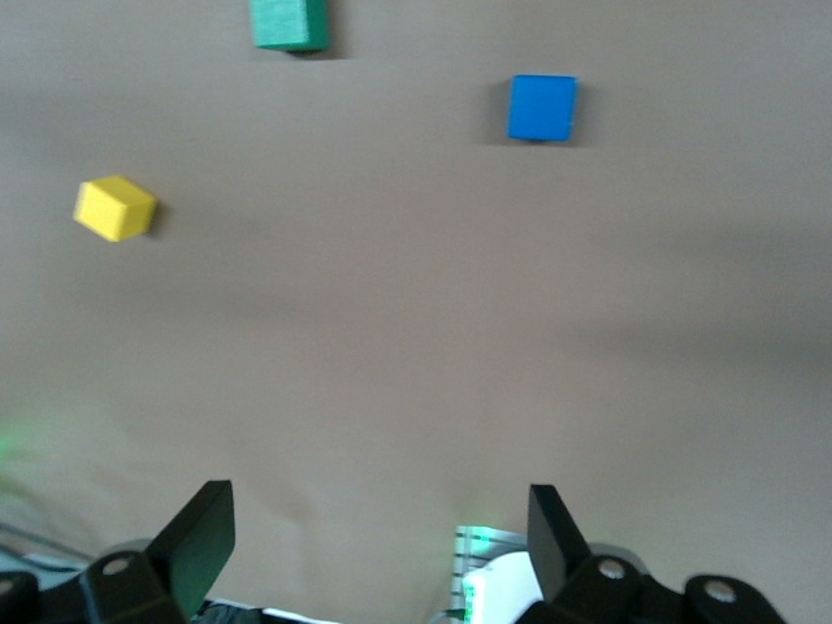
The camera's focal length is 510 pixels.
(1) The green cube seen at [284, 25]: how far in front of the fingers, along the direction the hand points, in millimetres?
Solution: 302mm
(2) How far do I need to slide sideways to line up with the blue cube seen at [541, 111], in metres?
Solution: right by 0.115m
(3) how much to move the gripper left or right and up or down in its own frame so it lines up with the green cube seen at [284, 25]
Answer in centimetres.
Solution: left by 10.3cm and up by 27.6cm
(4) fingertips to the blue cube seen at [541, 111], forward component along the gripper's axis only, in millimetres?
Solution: 278mm
